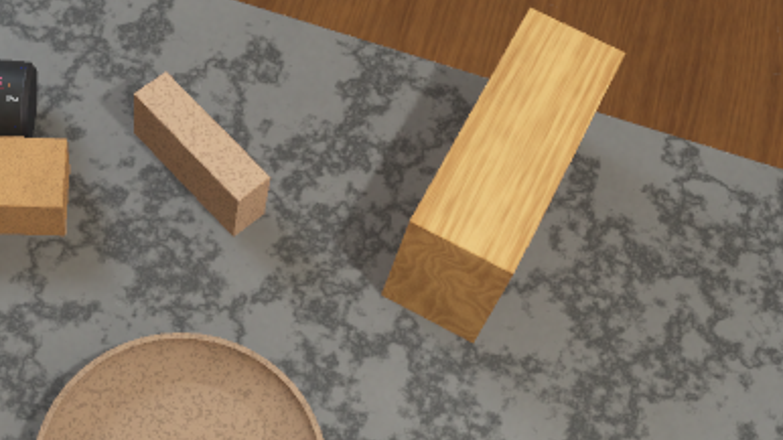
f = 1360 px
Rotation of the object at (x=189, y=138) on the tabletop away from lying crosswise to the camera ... 46 deg
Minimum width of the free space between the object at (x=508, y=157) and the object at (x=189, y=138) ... 0.11 m
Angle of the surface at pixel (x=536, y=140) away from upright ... 90 deg
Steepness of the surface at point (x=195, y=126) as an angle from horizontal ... 0 deg
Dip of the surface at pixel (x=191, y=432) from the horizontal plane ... 0 deg
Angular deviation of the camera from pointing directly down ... 29 deg
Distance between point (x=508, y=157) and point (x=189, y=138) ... 0.24 m
